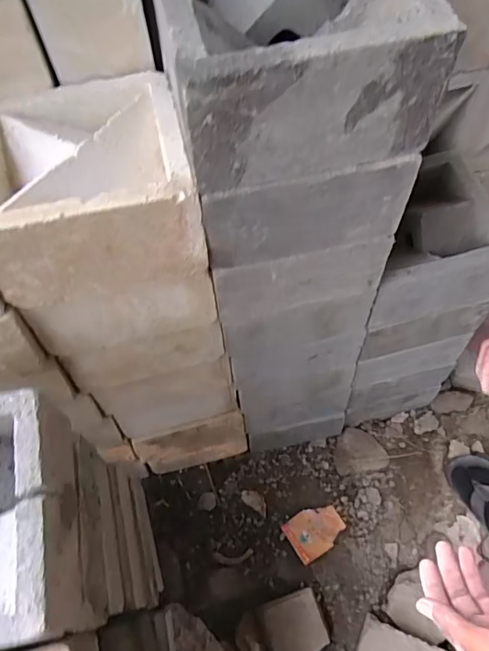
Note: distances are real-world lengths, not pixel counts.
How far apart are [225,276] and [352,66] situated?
0.23m

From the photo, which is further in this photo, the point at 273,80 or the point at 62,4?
the point at 62,4

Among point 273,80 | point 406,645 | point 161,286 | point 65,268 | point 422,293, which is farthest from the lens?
point 406,645

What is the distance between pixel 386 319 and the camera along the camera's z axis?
68.6cm

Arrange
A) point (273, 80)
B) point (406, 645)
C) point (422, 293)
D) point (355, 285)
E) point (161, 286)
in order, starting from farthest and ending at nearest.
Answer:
1. point (406, 645)
2. point (422, 293)
3. point (355, 285)
4. point (161, 286)
5. point (273, 80)

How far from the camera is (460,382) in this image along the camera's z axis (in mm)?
1087

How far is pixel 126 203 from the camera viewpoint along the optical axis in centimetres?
40.5

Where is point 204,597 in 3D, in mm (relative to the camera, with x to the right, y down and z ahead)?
(-75, 506, 841)

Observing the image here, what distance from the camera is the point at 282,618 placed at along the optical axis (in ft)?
2.61

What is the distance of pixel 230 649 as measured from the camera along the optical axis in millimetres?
798

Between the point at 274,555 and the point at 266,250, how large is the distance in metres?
0.65

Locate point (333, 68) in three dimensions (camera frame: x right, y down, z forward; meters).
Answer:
(0.061, -0.176, 0.352)

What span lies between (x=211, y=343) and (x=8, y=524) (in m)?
0.33

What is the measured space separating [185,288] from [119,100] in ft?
0.65

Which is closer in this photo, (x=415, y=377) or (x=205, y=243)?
(x=205, y=243)

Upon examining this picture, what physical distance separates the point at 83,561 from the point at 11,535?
0.335ft

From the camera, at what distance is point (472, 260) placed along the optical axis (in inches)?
24.90

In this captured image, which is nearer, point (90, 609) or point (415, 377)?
point (90, 609)

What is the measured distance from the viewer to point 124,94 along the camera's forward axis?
50.2cm

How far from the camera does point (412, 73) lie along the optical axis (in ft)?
1.22

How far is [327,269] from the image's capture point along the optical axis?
540 millimetres

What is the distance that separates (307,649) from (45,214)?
0.78 meters

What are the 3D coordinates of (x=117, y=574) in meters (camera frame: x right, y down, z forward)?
(-0.162, 0.317, 0.577)
